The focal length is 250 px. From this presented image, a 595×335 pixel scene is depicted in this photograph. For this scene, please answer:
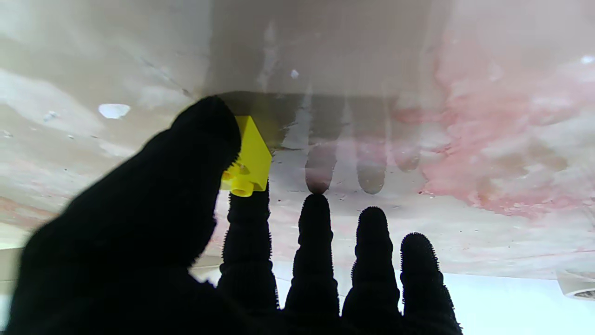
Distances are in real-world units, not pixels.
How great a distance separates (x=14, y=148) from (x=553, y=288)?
63.6 centimetres

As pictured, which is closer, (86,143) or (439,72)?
(439,72)

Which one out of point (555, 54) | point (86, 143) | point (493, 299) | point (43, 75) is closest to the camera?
point (555, 54)

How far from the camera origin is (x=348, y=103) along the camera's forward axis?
0.094 metres

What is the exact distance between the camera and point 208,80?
9.1 centimetres

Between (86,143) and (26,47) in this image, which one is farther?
(86,143)

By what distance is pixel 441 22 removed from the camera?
65 millimetres

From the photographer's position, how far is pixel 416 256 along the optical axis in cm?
13.8

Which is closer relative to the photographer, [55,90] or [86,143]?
[55,90]

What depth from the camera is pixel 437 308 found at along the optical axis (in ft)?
0.386

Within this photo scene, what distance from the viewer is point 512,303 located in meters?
0.376

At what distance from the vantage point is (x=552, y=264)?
0.297m

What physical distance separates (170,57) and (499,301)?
0.509m

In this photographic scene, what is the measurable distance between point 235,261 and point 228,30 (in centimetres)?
9.9

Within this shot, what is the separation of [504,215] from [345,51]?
6.91 inches

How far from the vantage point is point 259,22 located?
0.070 metres

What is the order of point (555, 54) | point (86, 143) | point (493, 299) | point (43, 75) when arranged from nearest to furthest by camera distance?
point (555, 54)
point (43, 75)
point (86, 143)
point (493, 299)

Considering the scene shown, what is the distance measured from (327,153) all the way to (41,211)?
339mm

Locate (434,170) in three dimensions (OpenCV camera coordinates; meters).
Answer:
(0.068, -0.001, 0.130)

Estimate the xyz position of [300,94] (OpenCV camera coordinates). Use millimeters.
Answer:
(0, -28, 92)

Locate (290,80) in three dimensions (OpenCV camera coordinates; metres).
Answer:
(-0.004, -0.031, 0.087)

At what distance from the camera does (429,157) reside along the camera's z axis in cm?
12.0

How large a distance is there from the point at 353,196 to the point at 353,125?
7.2cm
